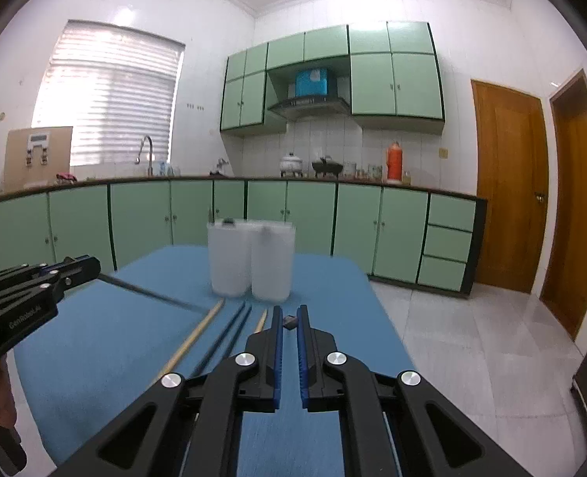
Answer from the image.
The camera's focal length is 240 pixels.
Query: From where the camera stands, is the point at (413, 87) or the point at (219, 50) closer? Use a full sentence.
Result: In this photo, of the point at (413, 87) and the point at (219, 50), the one closer to the camera is the point at (413, 87).
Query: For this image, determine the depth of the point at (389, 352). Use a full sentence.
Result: The range from the camera to the point at (389, 352) is 0.9 feet.
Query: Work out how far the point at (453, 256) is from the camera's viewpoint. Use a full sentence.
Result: The distance from the camera to the point at (453, 256) is 4.9 feet.
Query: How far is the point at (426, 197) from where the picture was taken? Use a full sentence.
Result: Relative to the camera, the point at (426, 197) sits at a depth of 5.0 feet.
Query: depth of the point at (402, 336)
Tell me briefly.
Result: The depth at the point at (402, 336) is 3.6 feet.
